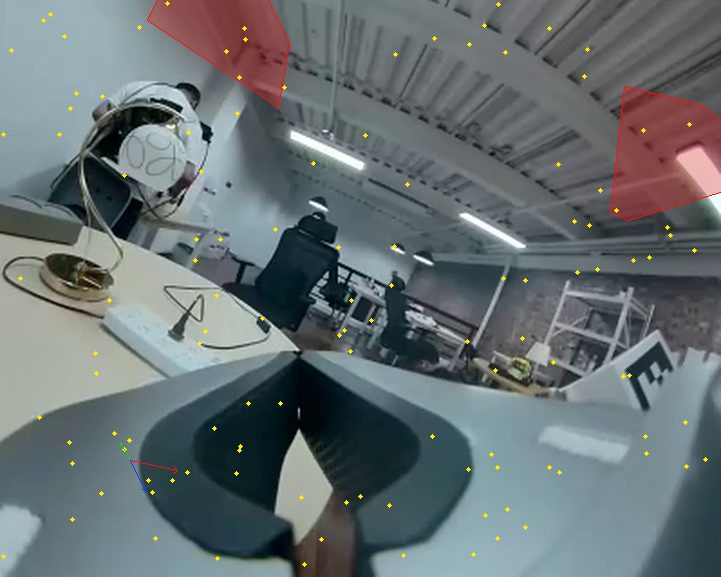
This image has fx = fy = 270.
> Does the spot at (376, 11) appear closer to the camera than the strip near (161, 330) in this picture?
No
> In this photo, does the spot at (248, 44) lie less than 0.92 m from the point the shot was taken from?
No
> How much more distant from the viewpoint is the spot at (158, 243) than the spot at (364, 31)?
0.72 m
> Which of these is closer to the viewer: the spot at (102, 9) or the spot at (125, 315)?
The spot at (125, 315)
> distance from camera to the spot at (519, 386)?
1.99 m
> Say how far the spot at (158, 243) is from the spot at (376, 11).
2.93 m
